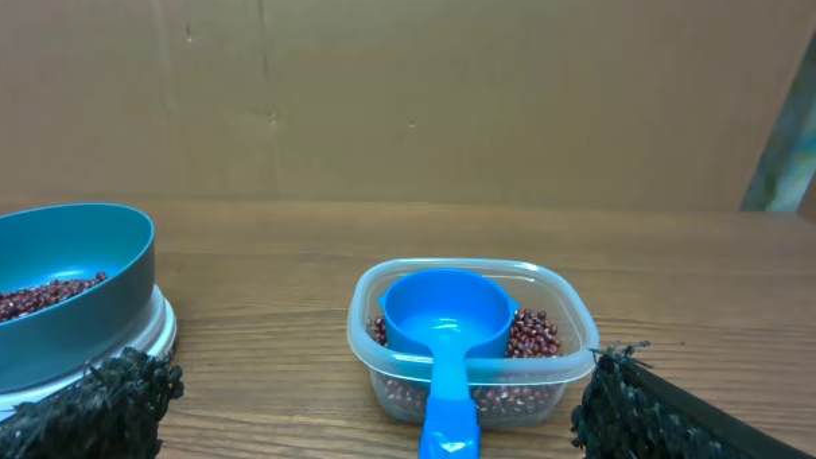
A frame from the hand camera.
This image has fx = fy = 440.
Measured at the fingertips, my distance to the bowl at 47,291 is 37.1 cm.
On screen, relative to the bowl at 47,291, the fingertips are lower.
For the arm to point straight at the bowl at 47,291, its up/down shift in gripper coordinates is 13.0 cm down.
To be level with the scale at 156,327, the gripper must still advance 19.7 cm.
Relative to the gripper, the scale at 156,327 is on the left.
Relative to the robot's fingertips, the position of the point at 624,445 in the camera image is lower.
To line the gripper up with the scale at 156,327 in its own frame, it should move 17.6 cm left and 14.9 cm down.
